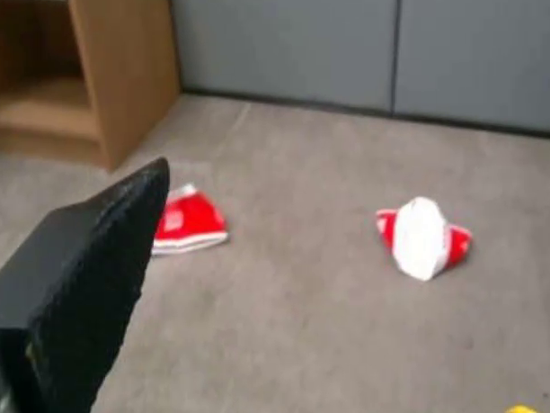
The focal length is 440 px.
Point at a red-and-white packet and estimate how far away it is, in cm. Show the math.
Pixel: (427, 246)
Opposite edges: (392, 252), (446, 220)
Apparent size = sqrt((446 - 392)**2 + (252 - 220)**2) = 63 px
Physical size ~ 9.3 cm
Distance from the camera = focal length * physical size / apparent size = 440 * 9.3 / 63 = 65.0 cm
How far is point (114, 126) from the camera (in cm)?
88.8
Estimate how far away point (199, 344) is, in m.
0.593
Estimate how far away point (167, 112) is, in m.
1.060
